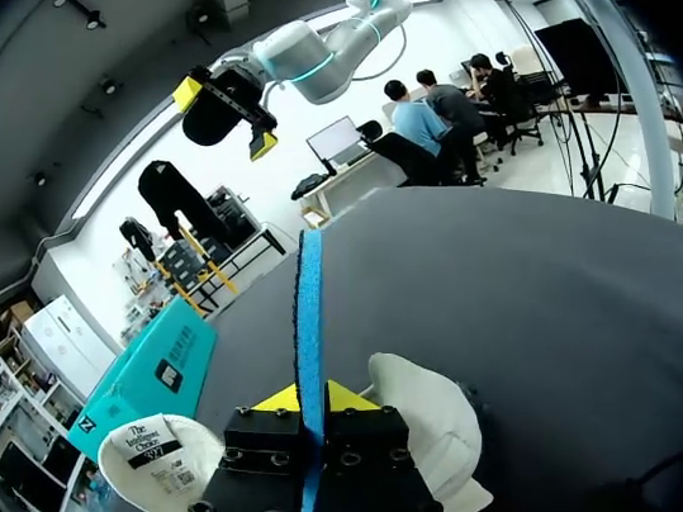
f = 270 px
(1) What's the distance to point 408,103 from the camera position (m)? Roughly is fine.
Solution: 2.0 metres
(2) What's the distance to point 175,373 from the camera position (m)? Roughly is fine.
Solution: 0.4 metres
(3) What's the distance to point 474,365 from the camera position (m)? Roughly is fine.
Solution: 0.2 metres
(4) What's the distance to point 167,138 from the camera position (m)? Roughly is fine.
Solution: 2.5 metres
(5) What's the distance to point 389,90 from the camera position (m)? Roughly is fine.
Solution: 2.0 metres
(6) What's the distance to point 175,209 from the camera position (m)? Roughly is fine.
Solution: 1.8 metres
